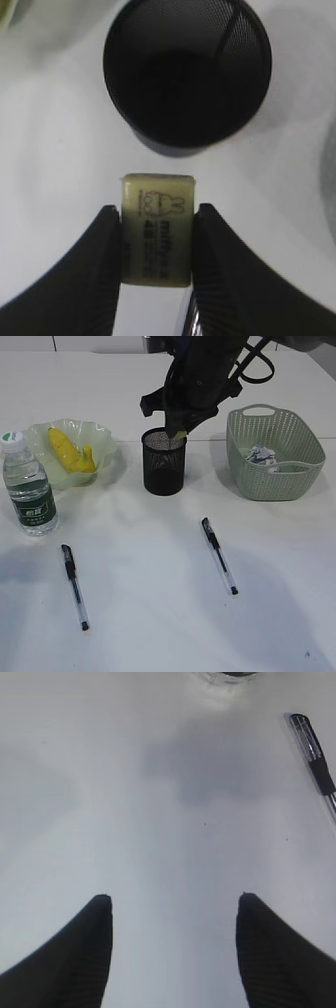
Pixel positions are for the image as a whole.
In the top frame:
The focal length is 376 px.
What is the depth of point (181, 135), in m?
0.278
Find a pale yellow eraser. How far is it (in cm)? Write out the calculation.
Pixel: (157, 229)
Opposite edges: (155, 286), (158, 174)
Apparent span = sqrt((158 - 155)^2 + (286 - 174)^2) = 112 px
True span: about 3.3 cm
Distance from the camera = focal length * true span / apparent span = 376 * 3.3 / 112 = 11.1 cm
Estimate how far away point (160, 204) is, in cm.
10.9
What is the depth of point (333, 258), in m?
0.271
